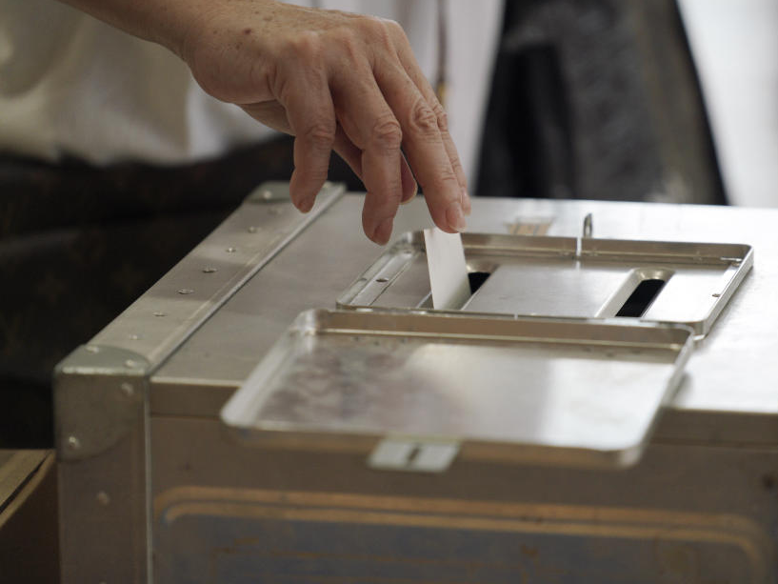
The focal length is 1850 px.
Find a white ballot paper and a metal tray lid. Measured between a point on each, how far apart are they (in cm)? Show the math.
White ballot paper: pixel (447, 269), depth ~ 90.8 cm
Metal tray lid: pixel (462, 382), depth ~ 78.7 cm
Gap across the image ~ 4.9 cm
Depth gap = 90.8 - 78.7 = 12.1 cm
Distance = sqrt(gap across the image**2 + depth gap**2) = sqrt(4.9**2 + 12.1**2) = 13.1 cm
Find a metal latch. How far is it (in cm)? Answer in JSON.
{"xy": [413, 454], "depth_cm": 71.3}
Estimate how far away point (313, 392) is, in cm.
77.7
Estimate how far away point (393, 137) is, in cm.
88.9
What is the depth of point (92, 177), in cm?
121.7
